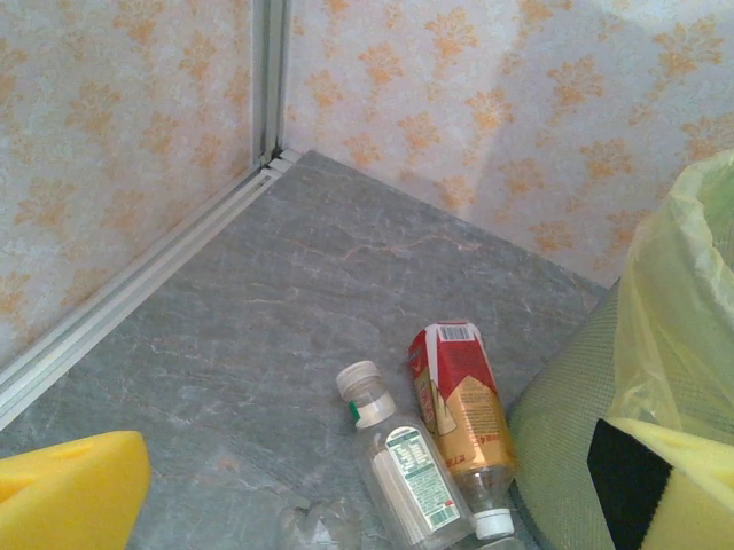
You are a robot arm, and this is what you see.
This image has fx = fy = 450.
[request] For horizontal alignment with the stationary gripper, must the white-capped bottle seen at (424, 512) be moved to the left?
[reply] yes
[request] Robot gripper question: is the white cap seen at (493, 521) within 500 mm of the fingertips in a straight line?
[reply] yes
